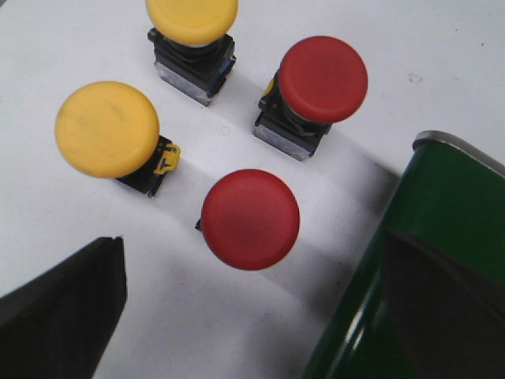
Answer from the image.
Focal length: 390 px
Tracing a straight line with your finger from the yellow button at column 107, row 124 toward the red button at column 249, row 221, do you move left or right?
Answer:
right
If the image were flipped only top to bottom, which side of the yellow button at column 107, row 124 would the red button at column 249, row 221 be on, left or right?
Answer:
right
If the image is covered over from the top downward, is the red button at column 249, row 221 hidden before the yellow button at column 107, row 124?
Answer:
no
